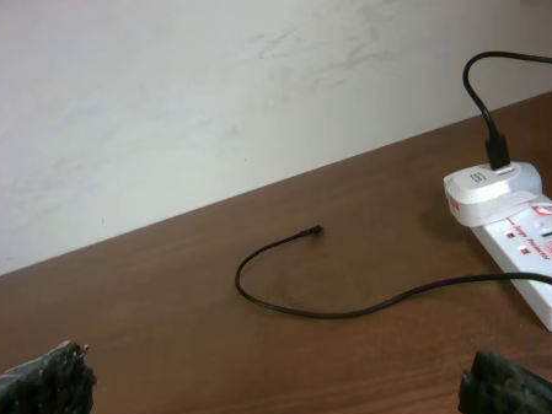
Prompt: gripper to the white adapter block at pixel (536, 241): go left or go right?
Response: Right

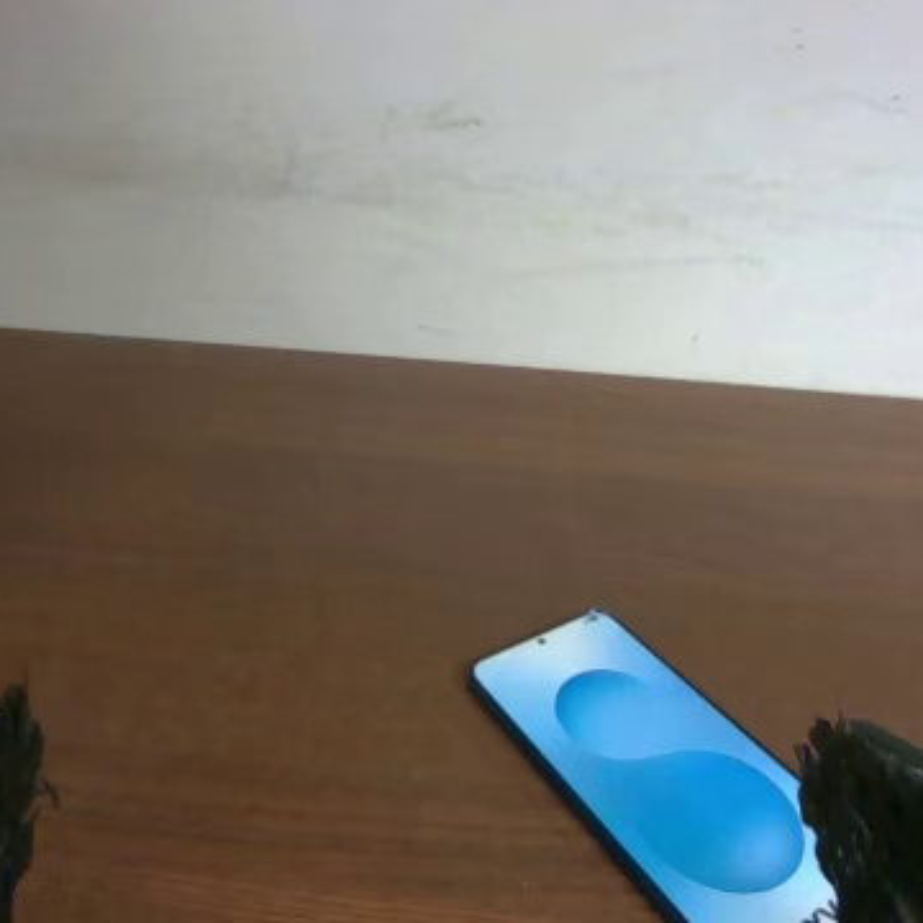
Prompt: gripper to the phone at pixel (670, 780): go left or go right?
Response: Right

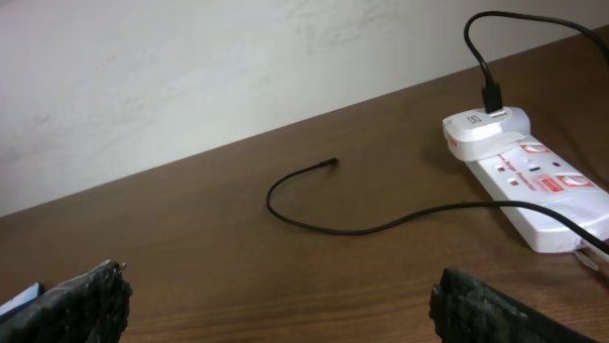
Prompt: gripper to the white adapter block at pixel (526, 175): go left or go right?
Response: Right

